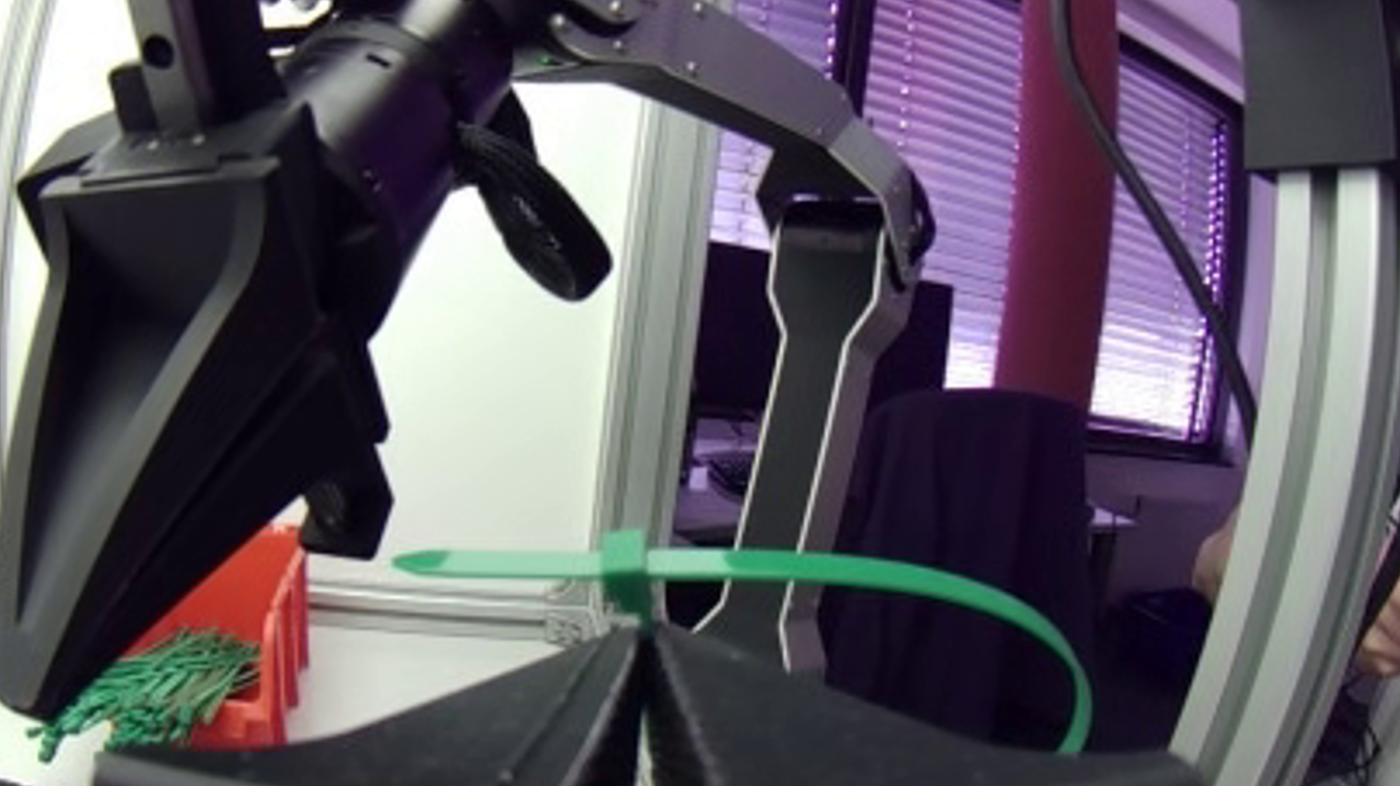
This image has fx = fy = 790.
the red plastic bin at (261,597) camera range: 0.641 metres
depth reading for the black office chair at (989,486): 1.024 metres
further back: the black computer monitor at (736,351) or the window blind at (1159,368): the window blind
